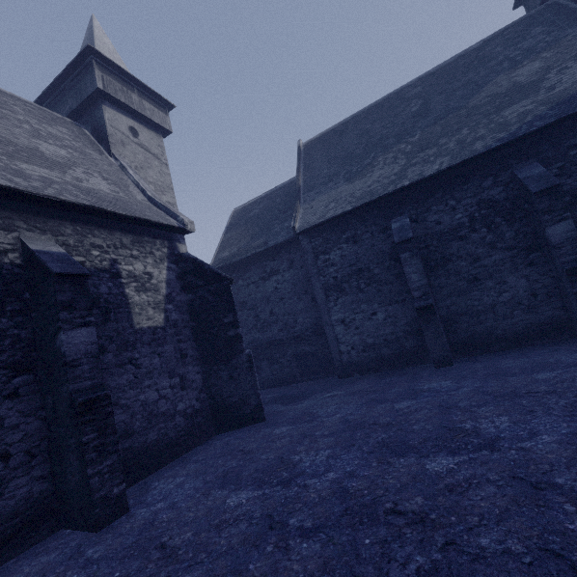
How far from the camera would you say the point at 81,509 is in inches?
216

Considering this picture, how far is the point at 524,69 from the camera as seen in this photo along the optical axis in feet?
40.5

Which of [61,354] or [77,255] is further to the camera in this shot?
[77,255]

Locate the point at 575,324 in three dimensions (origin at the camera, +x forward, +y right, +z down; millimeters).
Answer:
(9991, 9163, 1165)

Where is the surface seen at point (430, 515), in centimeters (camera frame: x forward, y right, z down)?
(363, 168, 268)

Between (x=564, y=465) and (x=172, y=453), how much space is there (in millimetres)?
8191

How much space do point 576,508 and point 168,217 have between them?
11.3 m

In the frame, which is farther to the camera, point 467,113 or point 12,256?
point 467,113

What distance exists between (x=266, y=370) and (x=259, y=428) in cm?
716

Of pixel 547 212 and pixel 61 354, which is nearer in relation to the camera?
pixel 61 354

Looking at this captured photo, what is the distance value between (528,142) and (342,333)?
9.61 m

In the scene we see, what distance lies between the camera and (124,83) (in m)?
13.7

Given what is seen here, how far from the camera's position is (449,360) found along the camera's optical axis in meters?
10.8

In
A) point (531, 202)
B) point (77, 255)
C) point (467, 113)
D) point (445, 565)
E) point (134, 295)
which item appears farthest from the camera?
point (467, 113)

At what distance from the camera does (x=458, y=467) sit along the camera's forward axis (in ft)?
14.7

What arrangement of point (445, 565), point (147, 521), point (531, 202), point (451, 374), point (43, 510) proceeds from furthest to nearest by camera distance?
point (531, 202) → point (451, 374) → point (43, 510) → point (147, 521) → point (445, 565)

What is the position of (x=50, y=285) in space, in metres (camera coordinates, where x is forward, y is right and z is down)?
(6.08, -4.74, -0.06)

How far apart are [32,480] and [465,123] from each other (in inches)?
675

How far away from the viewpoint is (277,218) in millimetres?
17186

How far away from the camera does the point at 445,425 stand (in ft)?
19.9

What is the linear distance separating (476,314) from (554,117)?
22.3ft

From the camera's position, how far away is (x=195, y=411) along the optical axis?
9274 mm

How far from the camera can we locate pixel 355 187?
46.3 ft
